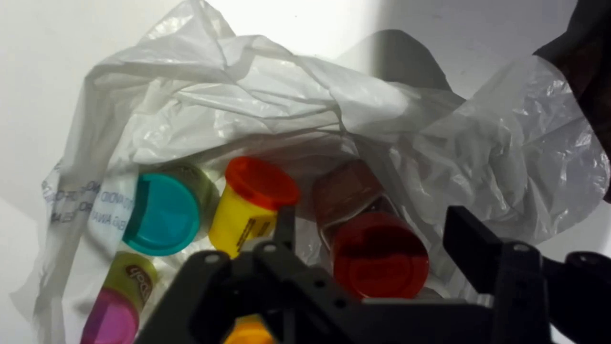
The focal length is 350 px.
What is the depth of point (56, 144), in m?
0.248
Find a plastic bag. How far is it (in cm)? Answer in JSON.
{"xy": [206, 97], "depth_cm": 17.7}
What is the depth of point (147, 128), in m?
0.184
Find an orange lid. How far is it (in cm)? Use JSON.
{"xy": [259, 182], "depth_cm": 22.0}
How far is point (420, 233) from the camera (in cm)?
24.1
